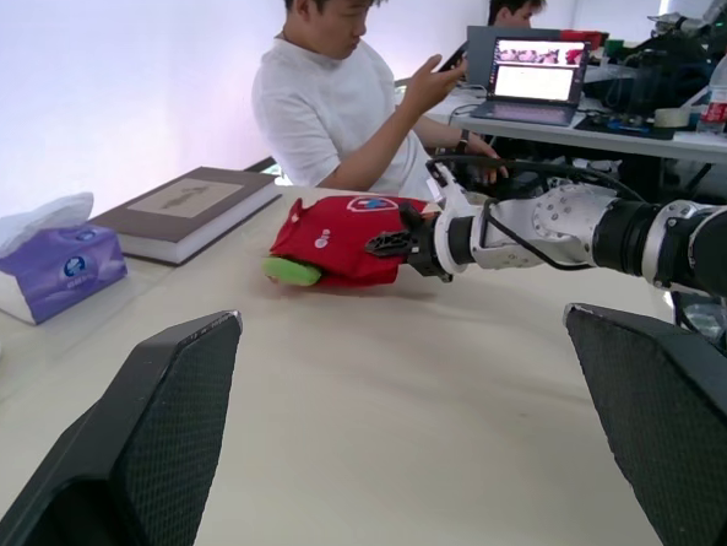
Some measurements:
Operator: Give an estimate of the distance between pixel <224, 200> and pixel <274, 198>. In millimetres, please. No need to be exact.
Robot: 111 mm.
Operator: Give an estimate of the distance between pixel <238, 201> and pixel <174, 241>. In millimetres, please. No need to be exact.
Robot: 137 mm.
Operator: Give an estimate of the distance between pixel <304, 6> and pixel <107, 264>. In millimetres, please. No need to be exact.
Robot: 637 mm.
